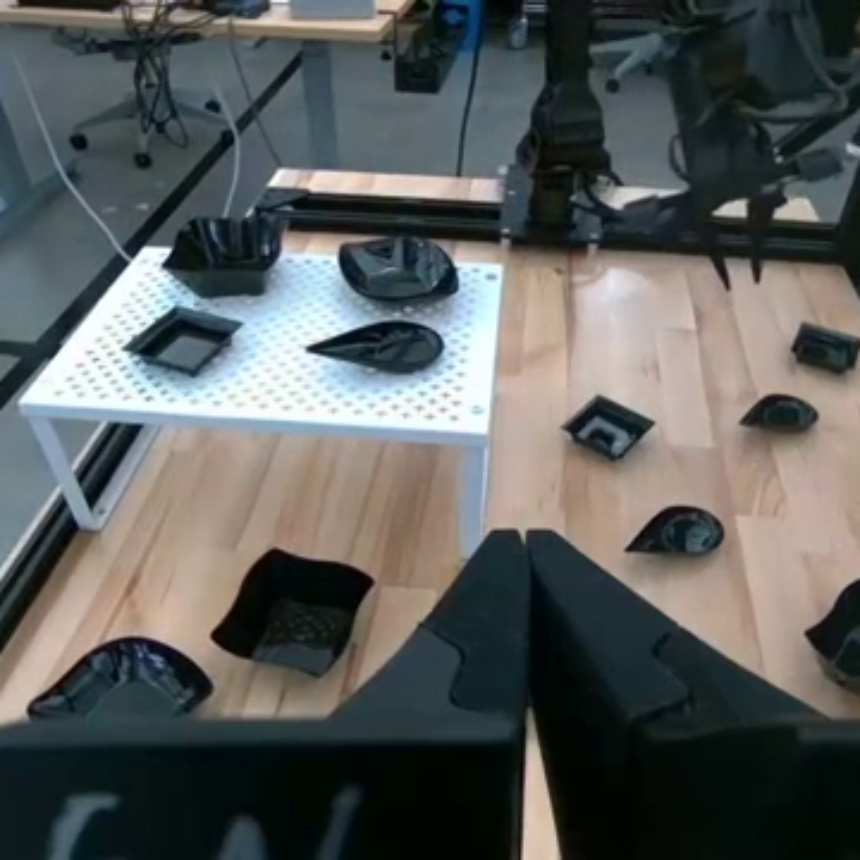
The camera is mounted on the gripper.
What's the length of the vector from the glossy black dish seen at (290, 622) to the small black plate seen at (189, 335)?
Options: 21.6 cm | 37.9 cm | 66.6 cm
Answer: 21.6 cm
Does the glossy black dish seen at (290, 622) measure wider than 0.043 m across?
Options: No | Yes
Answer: Yes
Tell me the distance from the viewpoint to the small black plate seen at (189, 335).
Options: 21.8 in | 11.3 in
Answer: 21.8 in
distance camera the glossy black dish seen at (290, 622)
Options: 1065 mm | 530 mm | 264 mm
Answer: 530 mm
